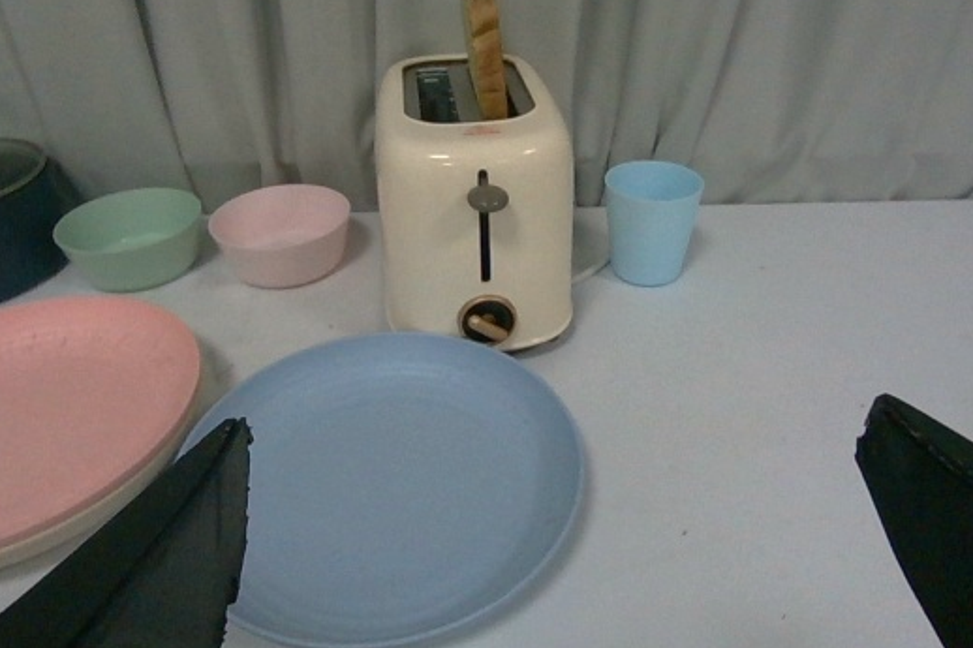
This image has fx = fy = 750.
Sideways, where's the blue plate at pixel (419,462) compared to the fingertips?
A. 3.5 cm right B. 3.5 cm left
B
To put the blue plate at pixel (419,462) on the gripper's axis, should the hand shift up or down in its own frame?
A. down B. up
A
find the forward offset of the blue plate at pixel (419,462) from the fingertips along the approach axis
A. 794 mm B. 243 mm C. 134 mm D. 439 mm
B
